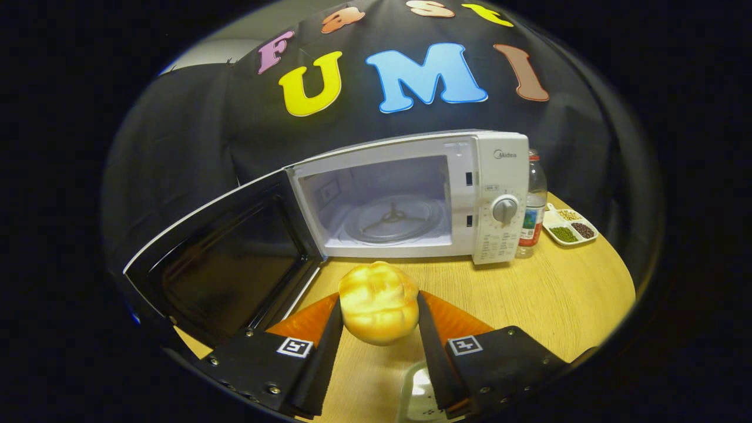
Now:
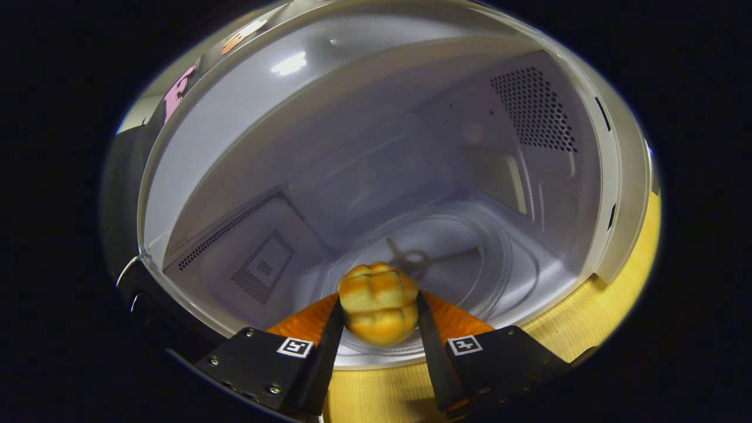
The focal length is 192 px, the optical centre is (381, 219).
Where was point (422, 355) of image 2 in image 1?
[375, 245]
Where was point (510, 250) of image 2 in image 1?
[432, 224]
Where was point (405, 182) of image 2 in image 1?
[411, 181]
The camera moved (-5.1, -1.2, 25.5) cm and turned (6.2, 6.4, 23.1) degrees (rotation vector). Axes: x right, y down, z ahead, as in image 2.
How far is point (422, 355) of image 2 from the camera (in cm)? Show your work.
Match in image 1: (375, 245)
Lens distortion: too large to triangulate
Depth by eye ≈ 10.8 cm
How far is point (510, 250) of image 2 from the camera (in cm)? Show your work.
Match in image 1: (432, 224)
Lens distortion: too large to triangulate
Depth by eye ≈ 14.8 cm
